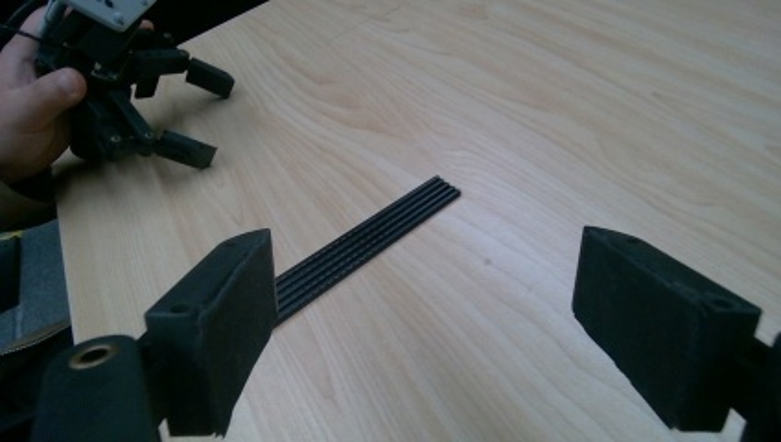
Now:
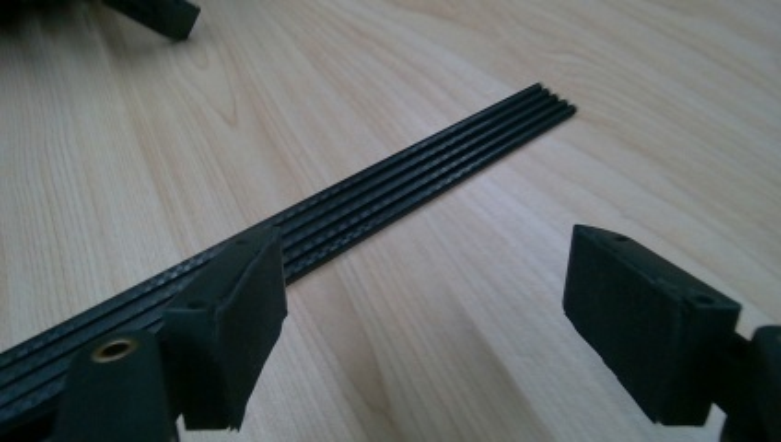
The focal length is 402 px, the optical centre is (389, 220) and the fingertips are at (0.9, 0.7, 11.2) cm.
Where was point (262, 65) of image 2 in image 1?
[258, 180]
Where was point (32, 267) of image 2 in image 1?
[124, 332]
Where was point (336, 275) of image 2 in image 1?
[304, 318]
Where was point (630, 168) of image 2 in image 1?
[493, 229]
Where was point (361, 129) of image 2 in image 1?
[322, 220]
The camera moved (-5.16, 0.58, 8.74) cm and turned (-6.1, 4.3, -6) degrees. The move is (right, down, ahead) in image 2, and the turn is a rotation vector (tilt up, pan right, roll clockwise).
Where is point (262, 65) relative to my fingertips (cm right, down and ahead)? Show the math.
In image 1: (258, 180)
Lens distortion: small
With the camera's turn undone = (258, 180) rotated by (6.1, -4.3, 6) degrees = (228, 119)
Shift in y = 119 - 65 = 54 px
Pixels from centre = 119 - 220 = -101 px
Depth = (focal length * move down - pixels from centre * move ahead) / shift = (402 * 0.58 - (-101) * 8.74) / 54 = (233.16 - (-882.74)) / 54 = 1115.9 / 54 = 20.7 cm
Right of the camera = (x - centre x) * depth / focal length = (262 - 389) * 20.7 / 402 = -6.5 cm
Down from the camera = (y - centre y) * depth / focal length = (65 - 220) * 20.7 / 402 = -8.0 cm
From the fingertips = (right, down, depth) - fingertips = (-6.5, -8.0, 20.7) - (0.9, 0.7, 11.2) = (-7.4, -8.7, 9.5) cm
Would closing now pinch that exact spot? no
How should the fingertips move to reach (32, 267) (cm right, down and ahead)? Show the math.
In image 1: (124, 332)
Lens distortion: small
With the camera's turn undone = (124, 332) rotated by (6.1, -4.3, 6) degrees = (76, 261)
Shift in x = 76 - 32 = 44 px
Pixels from centre = 76 - 389 = -313 px
Depth = (focal length * move right - pixels from centre * move ahead) / shift = (402 * (-5.16) - (-313) * 8.74) / 44 = (-2074.32 - (-2735.62)) / 44 = 661.3 / 44 = 15.0 cm
Right of the camera ≈ -13.5 cm
Down from the camera ≈ 1.8 cm
From the fingertips = (right, down, depth) - fingertips = (-13.5, 1.8, 15.0) - (0.9, 0.7, 11.2) = (-14.4, 1.1, 3.8) cm
Would closing now pinch that exact spot? no
